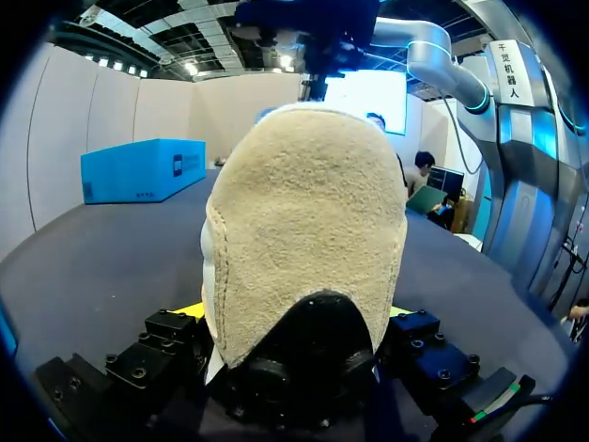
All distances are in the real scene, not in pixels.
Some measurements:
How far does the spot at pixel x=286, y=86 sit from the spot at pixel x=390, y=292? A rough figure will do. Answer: around 2.6 m
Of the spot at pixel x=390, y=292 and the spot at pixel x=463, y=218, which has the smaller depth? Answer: the spot at pixel x=390, y=292
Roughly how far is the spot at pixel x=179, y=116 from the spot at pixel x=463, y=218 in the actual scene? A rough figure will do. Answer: around 4.0 m
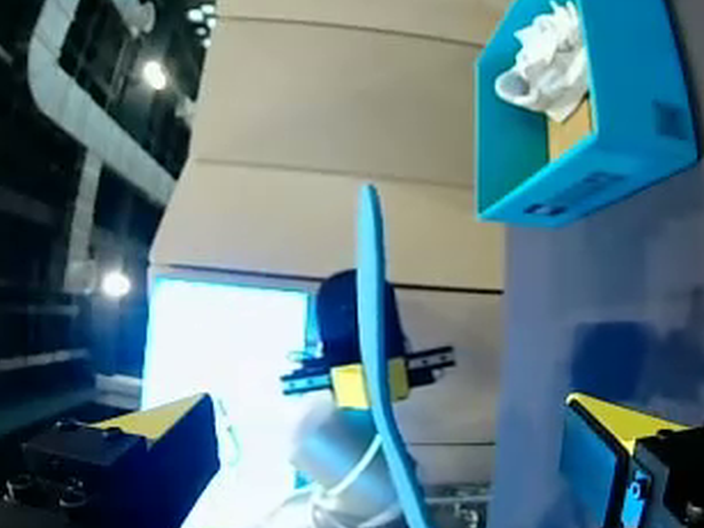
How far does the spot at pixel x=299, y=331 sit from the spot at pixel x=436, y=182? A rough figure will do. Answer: around 1.1 m
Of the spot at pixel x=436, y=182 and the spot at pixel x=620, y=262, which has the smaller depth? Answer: the spot at pixel x=620, y=262
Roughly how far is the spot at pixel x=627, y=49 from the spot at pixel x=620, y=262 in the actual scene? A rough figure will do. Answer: around 0.3 m
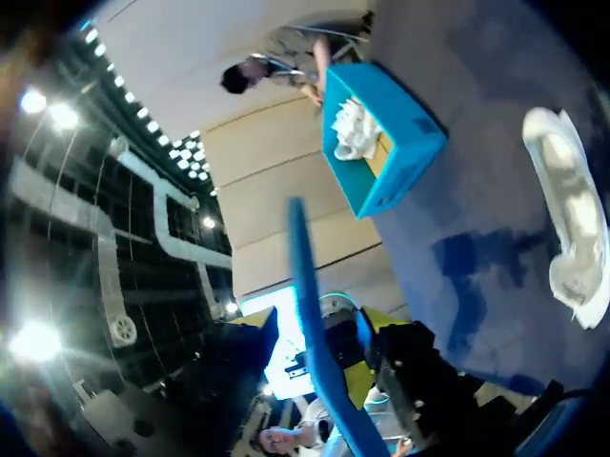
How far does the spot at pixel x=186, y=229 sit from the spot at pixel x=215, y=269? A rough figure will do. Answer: around 1.6 m
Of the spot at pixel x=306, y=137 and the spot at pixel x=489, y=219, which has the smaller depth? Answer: the spot at pixel x=489, y=219
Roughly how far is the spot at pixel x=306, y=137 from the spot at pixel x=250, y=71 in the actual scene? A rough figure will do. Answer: around 1.5 m
